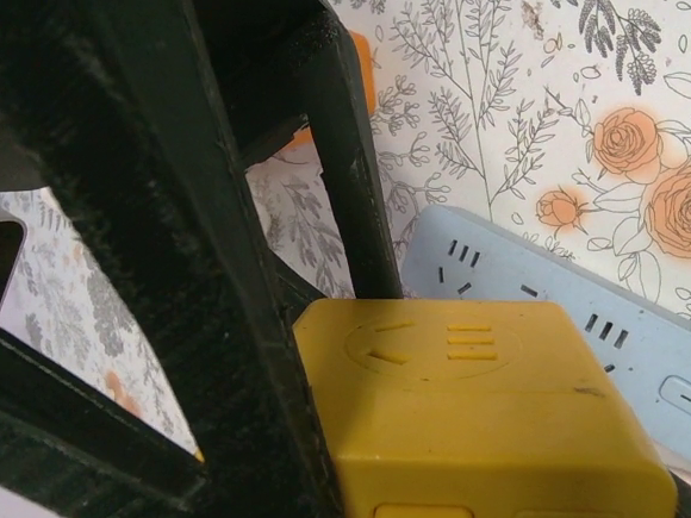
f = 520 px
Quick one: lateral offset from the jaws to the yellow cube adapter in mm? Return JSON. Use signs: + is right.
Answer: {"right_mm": 10}
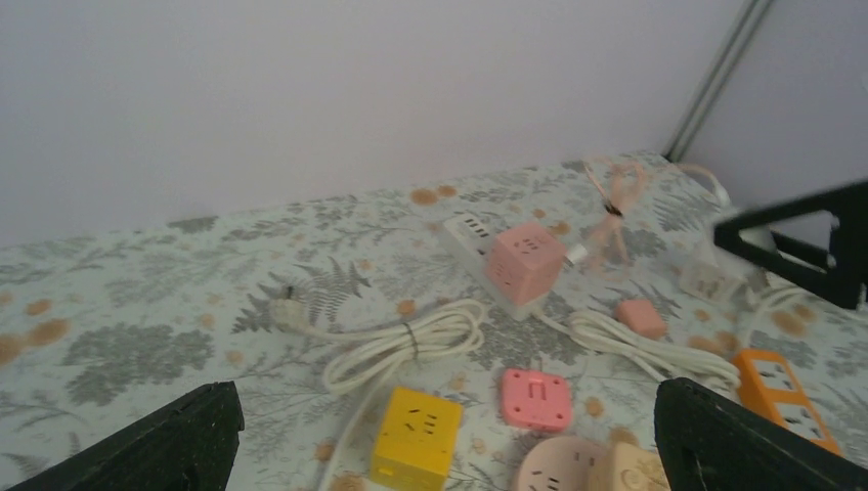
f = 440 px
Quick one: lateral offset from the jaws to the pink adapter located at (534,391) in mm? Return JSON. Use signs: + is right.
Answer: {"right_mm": 91}
